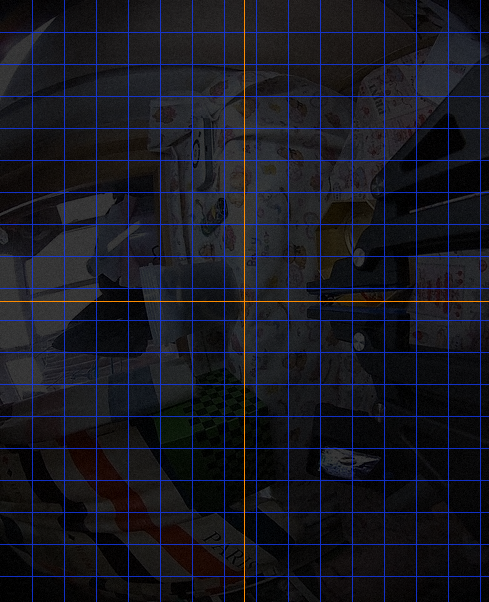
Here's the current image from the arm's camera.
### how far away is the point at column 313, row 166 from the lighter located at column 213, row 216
149 mm.

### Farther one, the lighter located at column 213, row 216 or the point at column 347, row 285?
The lighter located at column 213, row 216.

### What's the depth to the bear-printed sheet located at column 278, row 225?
247 mm.

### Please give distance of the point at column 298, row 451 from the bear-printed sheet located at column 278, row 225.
349 mm.

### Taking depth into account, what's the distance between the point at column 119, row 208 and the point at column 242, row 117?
275 mm.

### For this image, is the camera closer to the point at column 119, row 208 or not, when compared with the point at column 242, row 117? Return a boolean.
False

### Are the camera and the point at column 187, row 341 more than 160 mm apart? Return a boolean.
True

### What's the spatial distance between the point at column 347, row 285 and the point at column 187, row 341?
313 mm.

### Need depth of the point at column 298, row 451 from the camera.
324 mm.

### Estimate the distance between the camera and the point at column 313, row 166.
263 mm.

